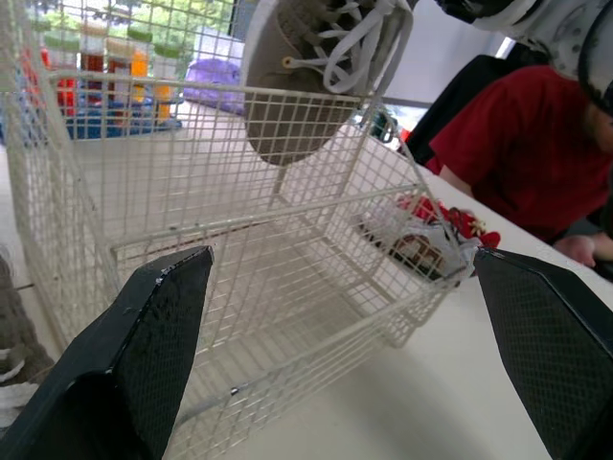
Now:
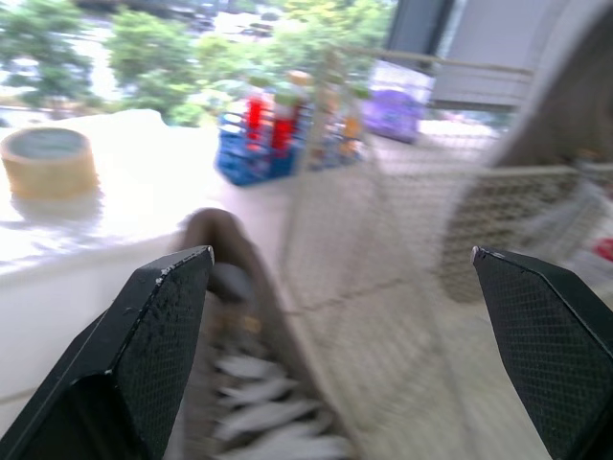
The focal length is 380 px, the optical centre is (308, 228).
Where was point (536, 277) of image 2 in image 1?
on the gripper
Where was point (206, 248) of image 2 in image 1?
on the gripper
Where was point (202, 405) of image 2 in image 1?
out of view
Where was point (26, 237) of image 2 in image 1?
out of view
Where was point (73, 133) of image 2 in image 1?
out of view
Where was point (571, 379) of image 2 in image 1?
on the gripper
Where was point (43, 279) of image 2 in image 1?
out of view
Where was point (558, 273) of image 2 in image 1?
on the gripper
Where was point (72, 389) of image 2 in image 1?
on the gripper
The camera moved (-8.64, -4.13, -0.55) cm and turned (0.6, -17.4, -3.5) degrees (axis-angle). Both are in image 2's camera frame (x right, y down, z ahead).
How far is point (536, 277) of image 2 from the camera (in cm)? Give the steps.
In image 1: it moves with the camera, so can't triangulate
Estimated depth ~ 7.4 cm
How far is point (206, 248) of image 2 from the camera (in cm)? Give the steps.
In image 1: it moves with the camera, so can't triangulate
Estimated depth ~ 10.0 cm
